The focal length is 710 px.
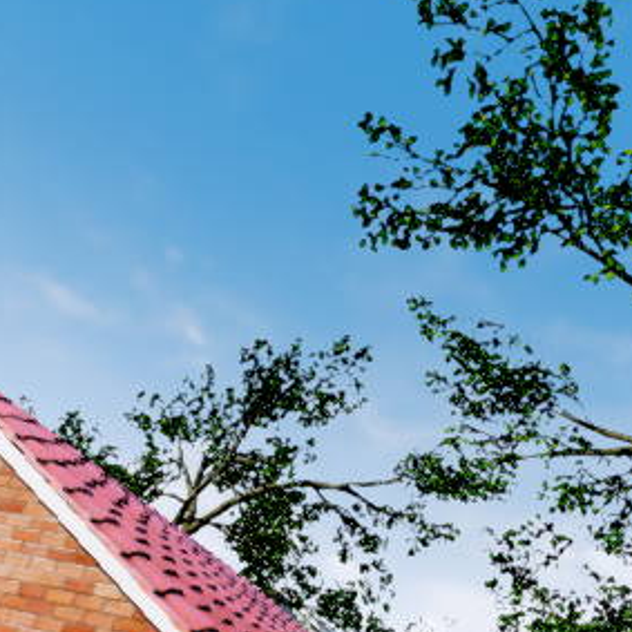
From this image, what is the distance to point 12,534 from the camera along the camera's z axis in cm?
651

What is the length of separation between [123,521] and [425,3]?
7499mm

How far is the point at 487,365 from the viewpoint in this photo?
1440cm

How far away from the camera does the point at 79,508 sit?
20.0ft

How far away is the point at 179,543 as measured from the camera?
949cm

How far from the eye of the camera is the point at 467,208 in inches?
419

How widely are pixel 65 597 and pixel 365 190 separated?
22.1 ft

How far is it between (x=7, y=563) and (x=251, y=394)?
13.7m

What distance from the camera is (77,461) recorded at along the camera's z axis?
809 cm

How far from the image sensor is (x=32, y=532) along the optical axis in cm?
646

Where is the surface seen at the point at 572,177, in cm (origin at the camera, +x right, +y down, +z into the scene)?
(348, -174, 1027)

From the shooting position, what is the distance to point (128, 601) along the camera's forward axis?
5.75 meters

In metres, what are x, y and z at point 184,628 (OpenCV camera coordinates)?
(-1.02, 2.43, 5.15)

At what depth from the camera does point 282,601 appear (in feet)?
81.5

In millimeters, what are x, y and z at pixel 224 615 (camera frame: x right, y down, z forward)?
(-886, 2918, 6488)
